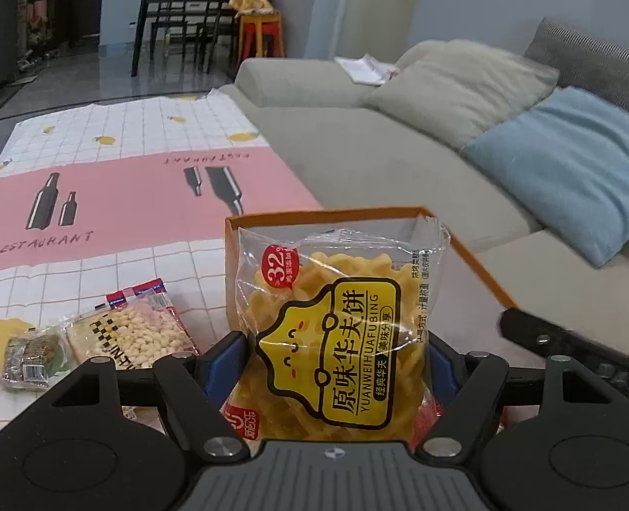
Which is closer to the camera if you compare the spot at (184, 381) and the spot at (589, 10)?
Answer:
The spot at (184, 381).
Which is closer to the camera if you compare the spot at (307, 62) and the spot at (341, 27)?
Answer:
The spot at (307, 62).
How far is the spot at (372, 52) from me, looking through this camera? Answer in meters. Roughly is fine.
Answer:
Around 2.3 meters.
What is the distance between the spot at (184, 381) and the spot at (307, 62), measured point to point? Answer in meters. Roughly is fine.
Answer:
Around 1.2 meters.
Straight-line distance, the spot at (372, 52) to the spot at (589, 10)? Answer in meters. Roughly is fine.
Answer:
Around 1.8 meters.
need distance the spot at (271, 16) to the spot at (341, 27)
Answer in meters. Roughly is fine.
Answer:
Around 0.5 meters.
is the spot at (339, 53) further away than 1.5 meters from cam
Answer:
Yes.
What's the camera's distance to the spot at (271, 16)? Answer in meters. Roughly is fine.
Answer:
Around 2.2 meters.
